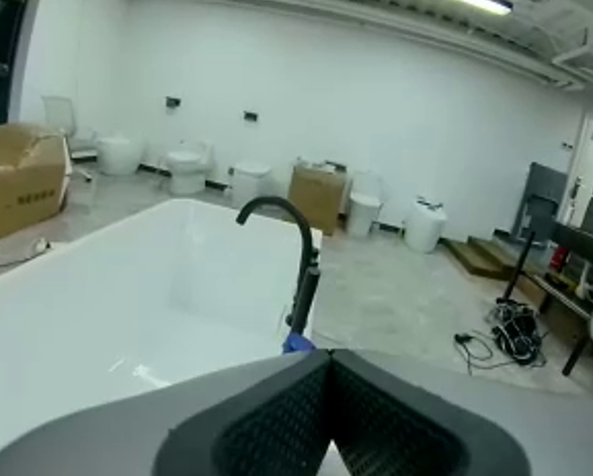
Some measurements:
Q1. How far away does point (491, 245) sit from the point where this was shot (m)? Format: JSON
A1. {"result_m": 3.45}

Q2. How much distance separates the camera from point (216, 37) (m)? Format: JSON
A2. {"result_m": 3.48}

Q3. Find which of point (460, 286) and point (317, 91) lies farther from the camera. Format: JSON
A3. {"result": "point (317, 91)"}

